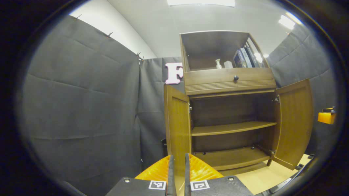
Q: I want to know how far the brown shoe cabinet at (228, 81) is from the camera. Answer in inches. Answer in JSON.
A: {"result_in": 22.6}
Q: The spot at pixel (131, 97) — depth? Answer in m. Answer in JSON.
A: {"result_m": 1.293}
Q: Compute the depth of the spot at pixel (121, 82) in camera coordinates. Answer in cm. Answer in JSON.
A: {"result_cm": 116.3}
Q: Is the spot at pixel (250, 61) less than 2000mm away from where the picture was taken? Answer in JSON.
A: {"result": true}
